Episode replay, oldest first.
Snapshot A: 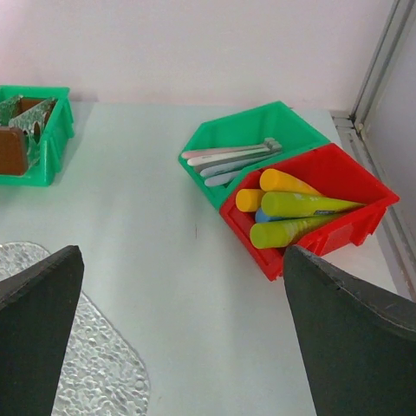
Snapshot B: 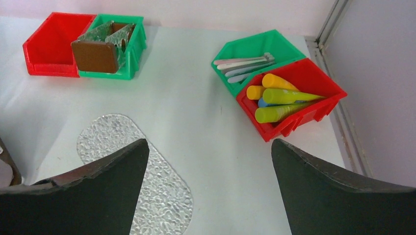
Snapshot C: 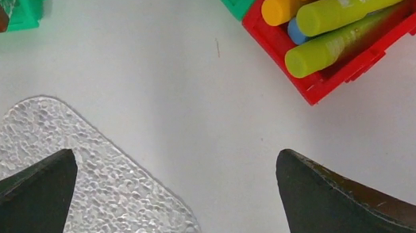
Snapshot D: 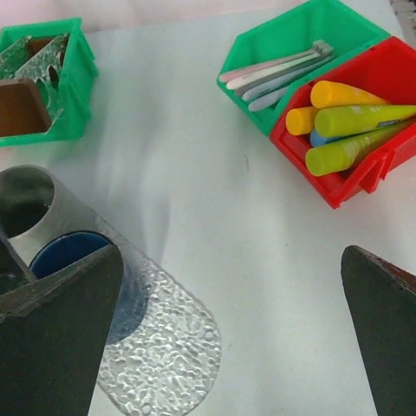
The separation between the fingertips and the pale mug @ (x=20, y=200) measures 35.6 centimetres.
